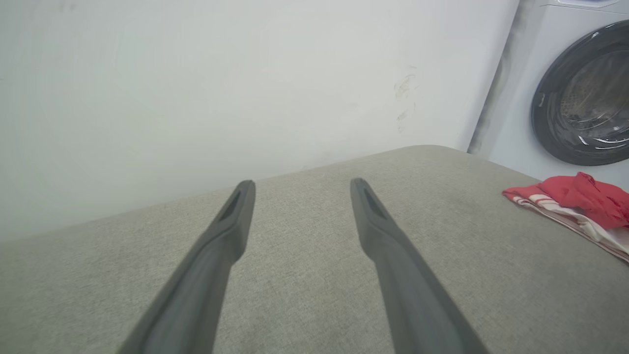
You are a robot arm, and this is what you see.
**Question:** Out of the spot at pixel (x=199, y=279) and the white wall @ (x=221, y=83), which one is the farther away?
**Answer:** The white wall @ (x=221, y=83)

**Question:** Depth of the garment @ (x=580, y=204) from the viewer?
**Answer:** About 30.9 centimeters

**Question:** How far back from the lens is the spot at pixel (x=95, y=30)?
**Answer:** About 34.3 centimeters

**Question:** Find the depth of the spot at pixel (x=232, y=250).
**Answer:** About 7.9 centimeters

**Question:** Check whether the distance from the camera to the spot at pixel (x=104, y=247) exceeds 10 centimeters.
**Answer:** Yes

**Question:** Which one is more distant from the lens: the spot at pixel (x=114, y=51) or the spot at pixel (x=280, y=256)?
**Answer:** The spot at pixel (x=114, y=51)

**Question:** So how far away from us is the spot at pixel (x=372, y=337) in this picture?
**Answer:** About 17.5 centimeters

